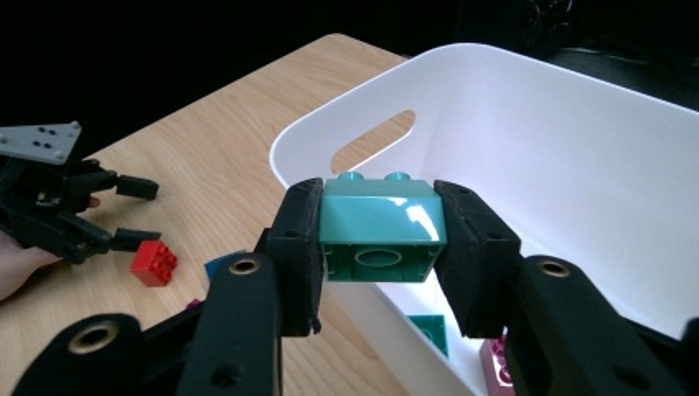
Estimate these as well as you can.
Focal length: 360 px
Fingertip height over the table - 18.7 cm
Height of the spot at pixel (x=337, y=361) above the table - 0.0 cm
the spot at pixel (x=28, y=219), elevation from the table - 8.7 cm
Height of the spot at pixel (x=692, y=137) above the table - 13.5 cm
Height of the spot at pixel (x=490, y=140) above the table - 7.6 cm
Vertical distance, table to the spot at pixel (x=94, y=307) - 0.0 cm
